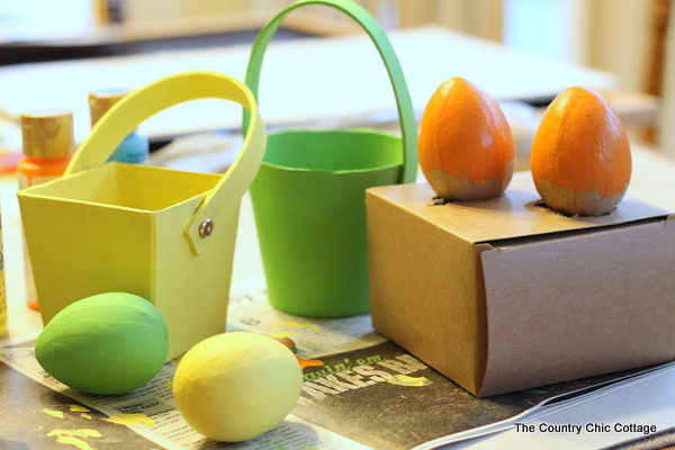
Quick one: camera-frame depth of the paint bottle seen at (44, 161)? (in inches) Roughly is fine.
Roughly 26 in.
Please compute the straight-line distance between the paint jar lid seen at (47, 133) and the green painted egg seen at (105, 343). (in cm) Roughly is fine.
Roughly 16 cm.
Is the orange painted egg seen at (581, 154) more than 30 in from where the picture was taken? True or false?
False.
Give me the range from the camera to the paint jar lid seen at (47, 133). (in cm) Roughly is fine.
Roughly 66 cm.
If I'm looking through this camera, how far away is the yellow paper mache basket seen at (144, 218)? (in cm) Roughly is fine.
Roughly 58 cm.
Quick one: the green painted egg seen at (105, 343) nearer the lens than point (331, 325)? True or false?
True.
